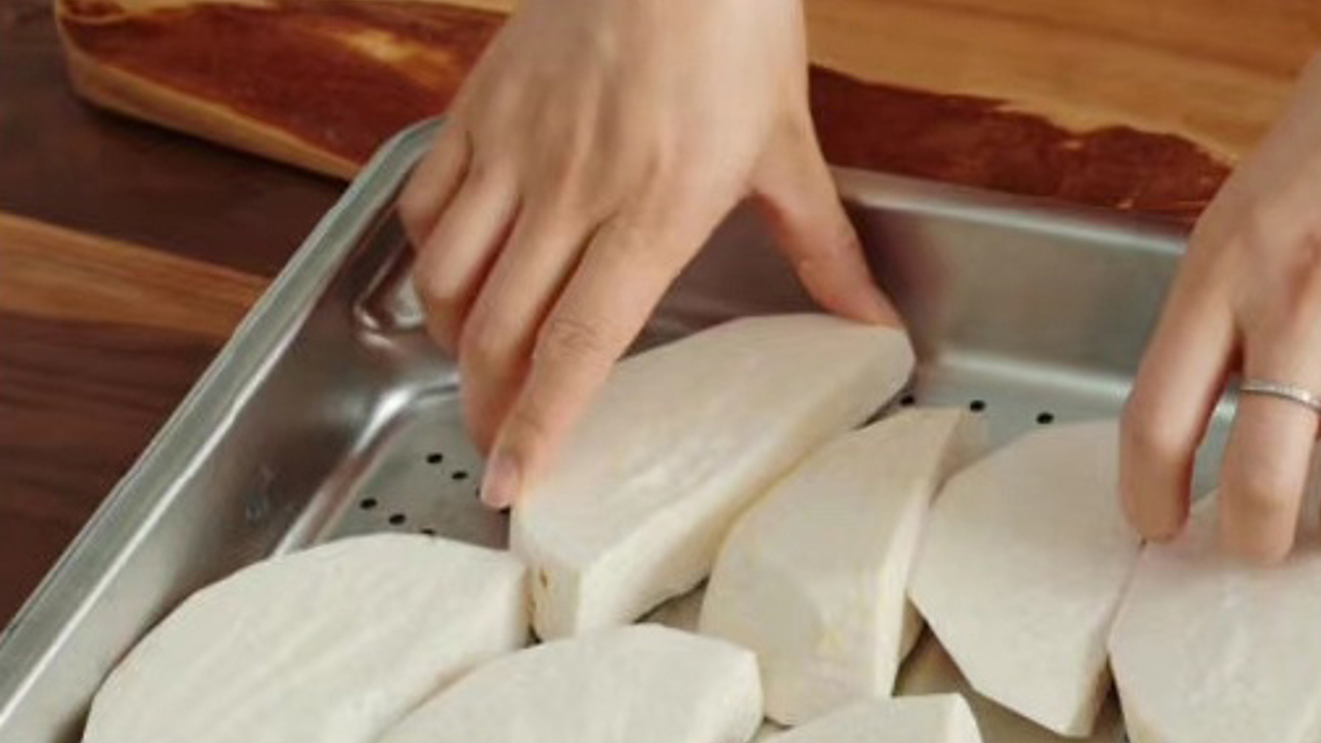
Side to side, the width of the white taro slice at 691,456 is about 48 mm.
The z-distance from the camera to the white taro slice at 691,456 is 1020 mm.
